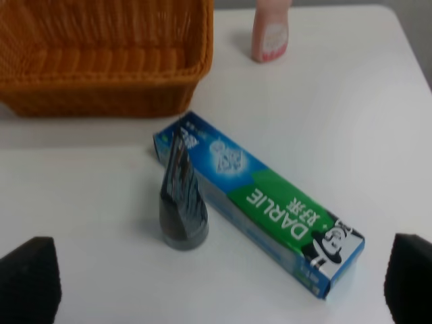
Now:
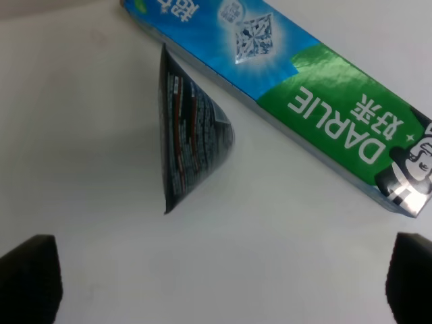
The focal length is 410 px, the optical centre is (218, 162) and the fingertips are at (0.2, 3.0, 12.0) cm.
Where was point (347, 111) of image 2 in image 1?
[284, 205]
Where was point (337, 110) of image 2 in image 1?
[278, 204]
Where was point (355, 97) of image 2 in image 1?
[289, 198]
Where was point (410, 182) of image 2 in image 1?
[325, 254]
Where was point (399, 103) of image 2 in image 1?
[317, 205]
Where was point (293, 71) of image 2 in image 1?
[251, 180]
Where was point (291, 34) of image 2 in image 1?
[252, 162]
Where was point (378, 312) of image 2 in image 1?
out of view
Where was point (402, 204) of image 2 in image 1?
[320, 269]
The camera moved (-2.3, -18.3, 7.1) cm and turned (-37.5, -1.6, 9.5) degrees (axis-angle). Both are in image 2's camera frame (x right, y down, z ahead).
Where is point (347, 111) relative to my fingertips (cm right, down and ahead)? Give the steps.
In image 1: (284, 205)
Lens distortion: small
Corrected for the turn = (284, 205) rotated by (37.5, 1.6, -9.5) degrees = (291, -105)
Parallax in y = -105 - 111 = -216 px
Pixels from centre = -105 - 162 = -267 px
Depth = (focal length * move down - pixels from centre * move ahead) / parallax = (410 * (-18.3) - (-267) * 7.1) / (-216) = (-7503 - (-1895.7)) / (-216) = -5607.3 / (-216) = 26.0 cm
Right of the camera = (x - centre x) * depth / focal length = (347 - 218) * 26.0 / 410 = 8.2 cm
Down from the camera = (y - centre y) * depth / focal length = (111 - 162) * 26.0 / 410 = -3.2 cm
From the fingertips = (right, down, depth) - fingertips = (8.2, -3.2, 26.0) - (0.2, 3.0, 12.0) = (8.0, -6.2, 14.0) cm
If I closed now, would that point be between the fingertips? no
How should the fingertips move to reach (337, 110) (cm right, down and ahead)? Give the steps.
In image 1: (278, 204)
Lens distortion: small
Corrected for the turn = (278, 204) rotated by (37.5, 1.6, -9.5) degrees = (283, -105)
Parallax in y = -105 - 110 = -215 px
Pixels from centre = -105 - 162 = -267 px
Depth = (focal length * move down - pixels from centre * move ahead) / parallax = (410 * (-18.3) - (-267) * 7.1) / (-215) = (-7503 - (-1895.7)) / (-215) = -5607.3 / (-215) = 26.1 cm
Right of the camera = (x - centre x) * depth / focal length = (337 - 218) * 26.1 / 410 = 7.6 cm
Down from the camera = (y - centre y) * depth / focal length = (110 - 162) * 26.1 / 410 = -3.3 cm
From the fingertips = (right, down, depth) - fingertips = (7.6, -3.3, 26.1) - (0.2, 3.0, 12.0) = (7.4, -6.3, 14.1) cm
If I closed now, would that point be between the fingertips? no
